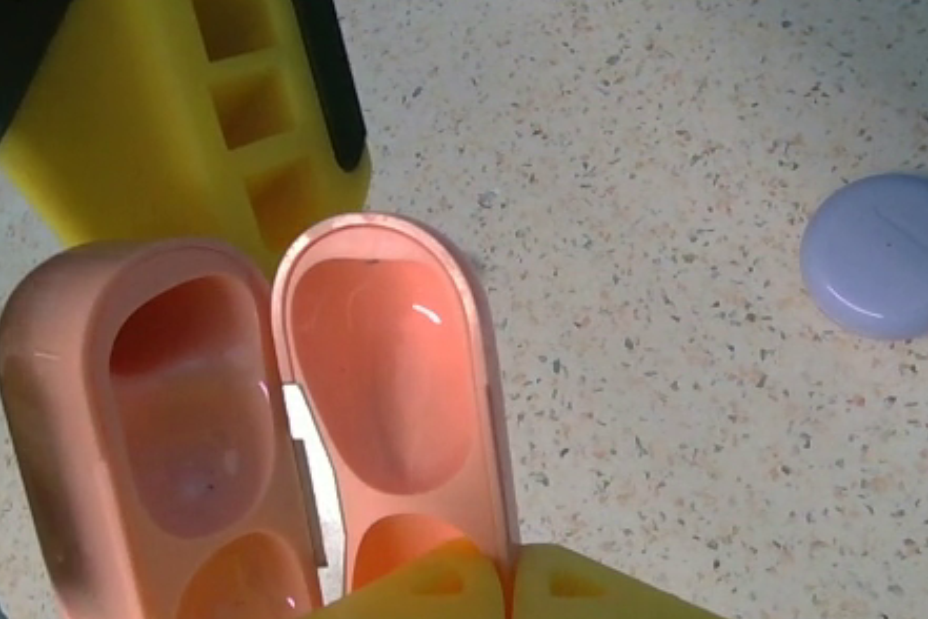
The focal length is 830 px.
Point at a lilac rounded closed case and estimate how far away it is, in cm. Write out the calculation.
Location: (893, 255)
Opposite edges: (894, 173), (894, 337)
Apparent span = 337 - 173 = 164 px
Physical span ≈ 4.8 cm
Distance = focal length × physical span / apparent span = 830 × 4.8 / 164 = 24.3 cm
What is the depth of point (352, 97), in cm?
10.6
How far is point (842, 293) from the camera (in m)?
0.24
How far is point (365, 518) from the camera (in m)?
0.09
